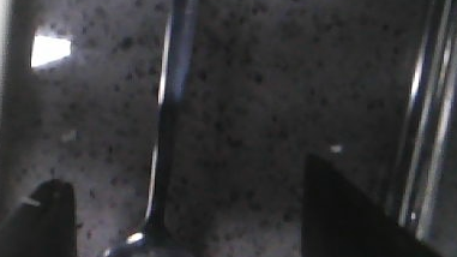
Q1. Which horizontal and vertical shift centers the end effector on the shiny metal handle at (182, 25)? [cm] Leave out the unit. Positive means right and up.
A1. -0.3, +2.7

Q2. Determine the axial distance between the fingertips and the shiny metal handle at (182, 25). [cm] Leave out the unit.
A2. 4.2

